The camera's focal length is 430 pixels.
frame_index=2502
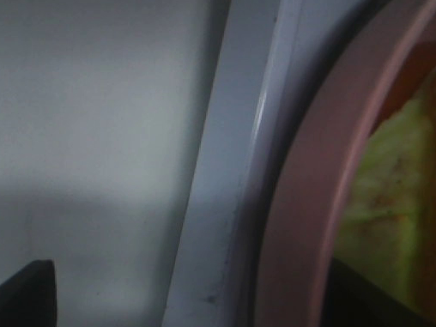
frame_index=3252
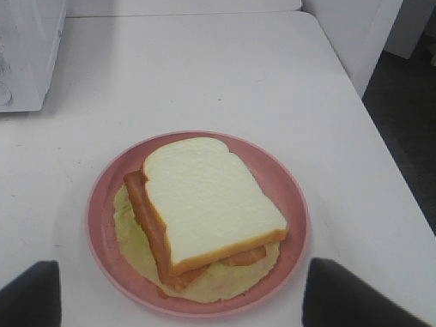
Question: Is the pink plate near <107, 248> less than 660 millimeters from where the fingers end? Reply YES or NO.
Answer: YES

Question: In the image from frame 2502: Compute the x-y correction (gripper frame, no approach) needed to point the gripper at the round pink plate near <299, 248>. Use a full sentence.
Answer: The lateral and vertical move bringing the gripper in line with the round pink plate near <299, 248> is 25 millimeters to the right and 25 millimeters up.

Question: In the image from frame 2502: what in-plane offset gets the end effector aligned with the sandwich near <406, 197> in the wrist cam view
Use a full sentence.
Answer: In its own frame, the gripper should go toward the sandwich near <406, 197> by 59 millimeters to the right and 27 millimeters up.

